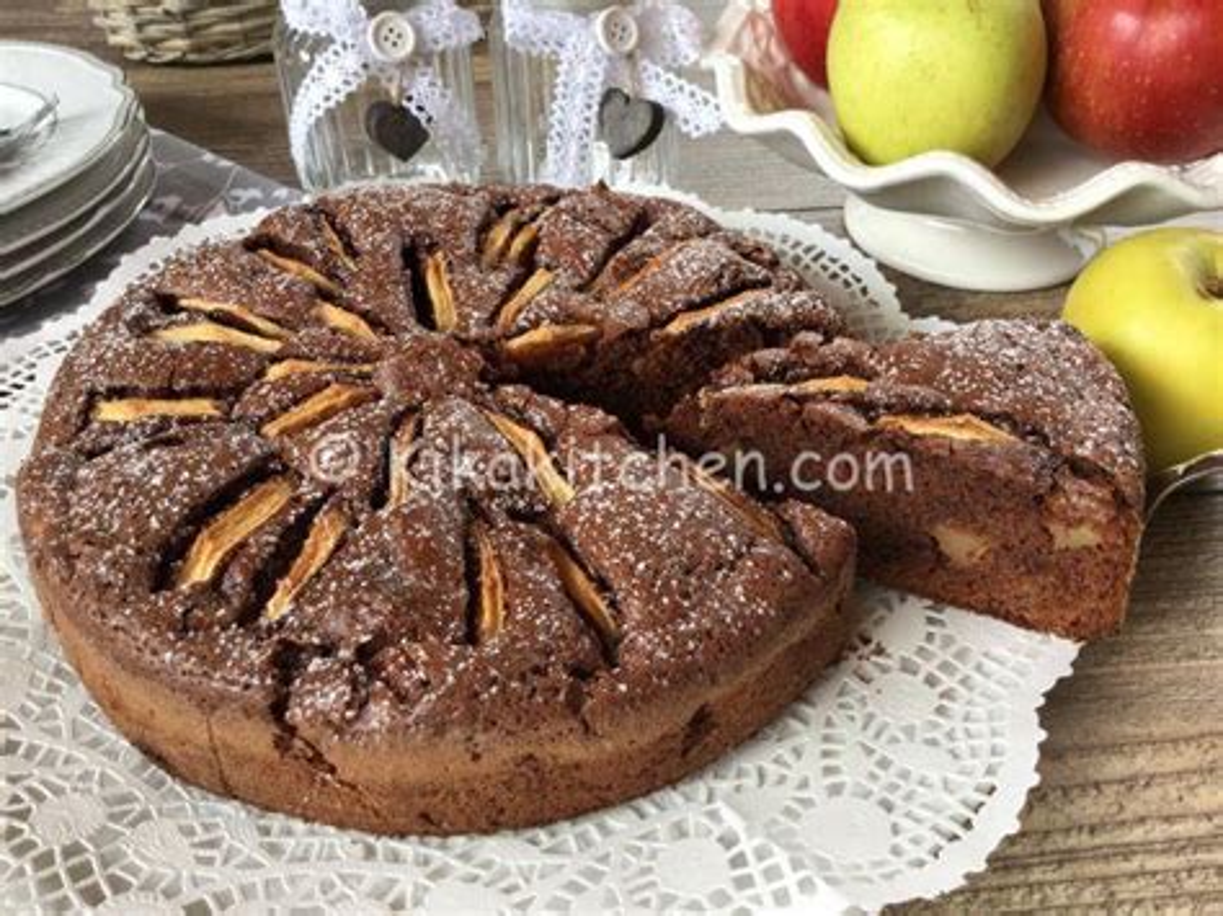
Is point [545, 427] or point [421, 703] the nearer one?
(A) point [545, 427] (B) point [421, 703]
Answer: B
Taking depth into account, what's the distance between the slice of cake @ [950, 460] and the chocolate apple cake @ [514, 504]?
(A) 18.9 cm (B) 12.6 cm
Answer: B
point [277, 697] further than 40 cm from cam
(A) No (B) Yes
Answer: B
If you measured straight from point [971, 708] to point [545, 427] with a ruler, what would you get?
(A) 15.0 cm (B) 7.7 cm
Answer: A
